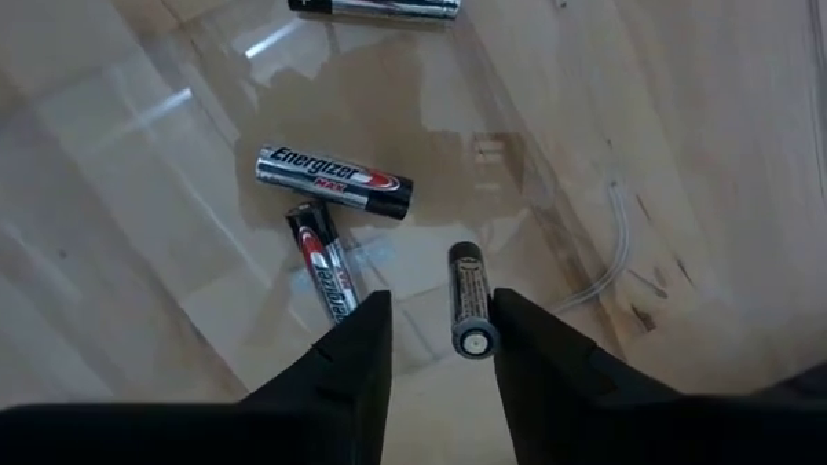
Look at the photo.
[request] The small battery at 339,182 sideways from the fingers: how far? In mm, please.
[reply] 27 mm to the left to line up with the small battery at 339,182.
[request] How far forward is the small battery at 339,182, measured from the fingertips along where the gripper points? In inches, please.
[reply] 1.5 in or so.
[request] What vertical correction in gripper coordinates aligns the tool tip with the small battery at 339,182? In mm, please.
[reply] The up/down move of the end effector in its own frame that lines it up with the small battery at 339,182 is 21 mm up.
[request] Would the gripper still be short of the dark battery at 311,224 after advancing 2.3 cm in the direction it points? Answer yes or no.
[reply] Yes.
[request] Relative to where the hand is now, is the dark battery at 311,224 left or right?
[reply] Left, that's it.
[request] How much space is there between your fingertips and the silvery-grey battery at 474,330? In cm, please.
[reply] 2.1 cm, roughly.
